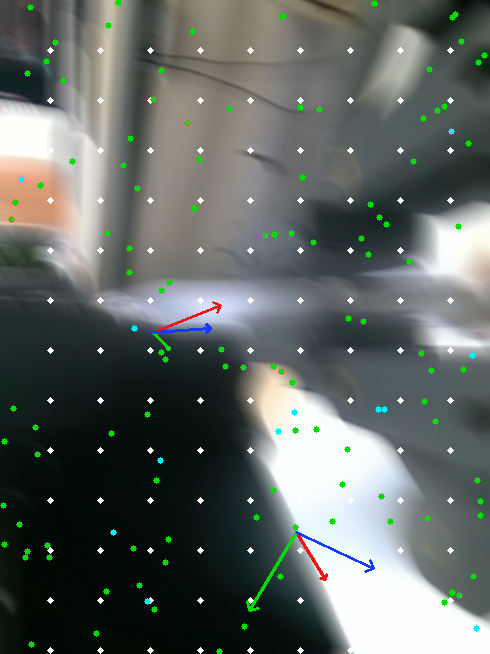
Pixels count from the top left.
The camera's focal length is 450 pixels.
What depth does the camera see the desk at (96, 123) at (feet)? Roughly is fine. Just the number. 4
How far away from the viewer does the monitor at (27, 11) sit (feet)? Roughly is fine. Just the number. 4
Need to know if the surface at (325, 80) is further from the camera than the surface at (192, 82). Yes
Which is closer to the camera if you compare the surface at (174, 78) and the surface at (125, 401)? surface at (174, 78)
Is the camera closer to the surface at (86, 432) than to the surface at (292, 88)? Yes
